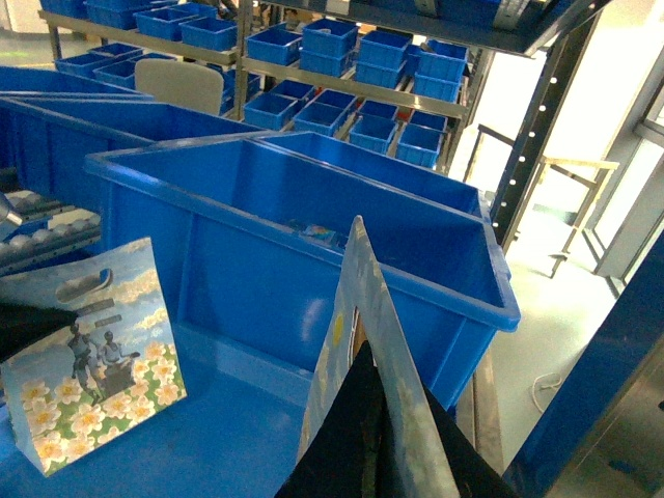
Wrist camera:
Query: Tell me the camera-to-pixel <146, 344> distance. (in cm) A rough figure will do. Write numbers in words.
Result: thirty-six centimetres
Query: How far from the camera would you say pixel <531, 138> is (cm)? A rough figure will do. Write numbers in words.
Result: eighty centimetres
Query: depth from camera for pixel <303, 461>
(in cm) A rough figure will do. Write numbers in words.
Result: six centimetres
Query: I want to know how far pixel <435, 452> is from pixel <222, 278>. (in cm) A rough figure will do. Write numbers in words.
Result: forty centimetres
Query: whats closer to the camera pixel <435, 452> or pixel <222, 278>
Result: pixel <435, 452>
